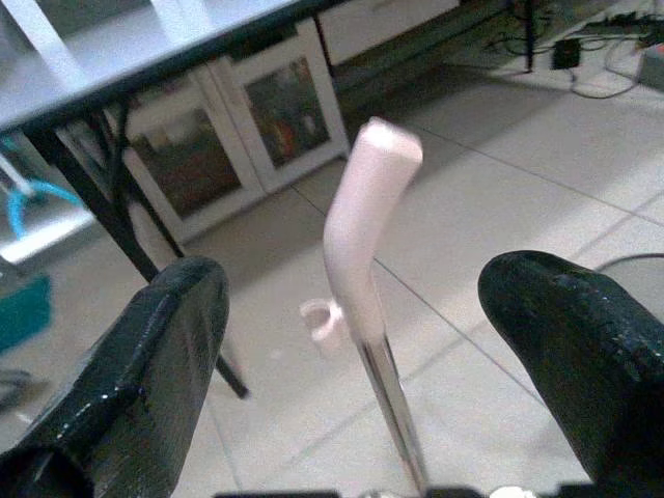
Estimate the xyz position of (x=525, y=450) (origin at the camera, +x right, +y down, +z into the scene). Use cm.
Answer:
(32.3, 34.0, 70.7)

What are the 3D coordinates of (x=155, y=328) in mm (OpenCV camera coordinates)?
(-28, 13, 67)

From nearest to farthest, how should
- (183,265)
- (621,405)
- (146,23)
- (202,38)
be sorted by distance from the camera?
(621,405), (183,265), (202,38), (146,23)

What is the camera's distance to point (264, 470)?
0.807m

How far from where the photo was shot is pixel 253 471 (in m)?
0.810

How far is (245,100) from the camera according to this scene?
1.206 m

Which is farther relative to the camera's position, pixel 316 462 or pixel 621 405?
pixel 316 462

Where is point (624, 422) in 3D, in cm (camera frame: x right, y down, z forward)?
(4.3, 2.6, 6.3)

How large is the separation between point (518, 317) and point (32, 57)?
1.117 m

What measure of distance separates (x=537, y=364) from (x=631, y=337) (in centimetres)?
2.7

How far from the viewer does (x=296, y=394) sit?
0.894 m

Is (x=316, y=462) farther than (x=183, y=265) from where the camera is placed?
Yes

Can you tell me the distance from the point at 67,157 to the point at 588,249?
39.42 inches

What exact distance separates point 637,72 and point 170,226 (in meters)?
1.522

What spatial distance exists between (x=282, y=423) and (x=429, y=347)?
0.339m

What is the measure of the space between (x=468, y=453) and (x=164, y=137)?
1060 millimetres

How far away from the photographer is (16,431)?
103.6 cm

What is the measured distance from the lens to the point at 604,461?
0.223ft

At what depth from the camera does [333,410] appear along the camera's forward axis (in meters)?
0.847

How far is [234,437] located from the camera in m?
0.869

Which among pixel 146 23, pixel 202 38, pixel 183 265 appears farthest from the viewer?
pixel 146 23

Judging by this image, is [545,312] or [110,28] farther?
[110,28]

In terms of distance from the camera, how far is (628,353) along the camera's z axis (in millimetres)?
61
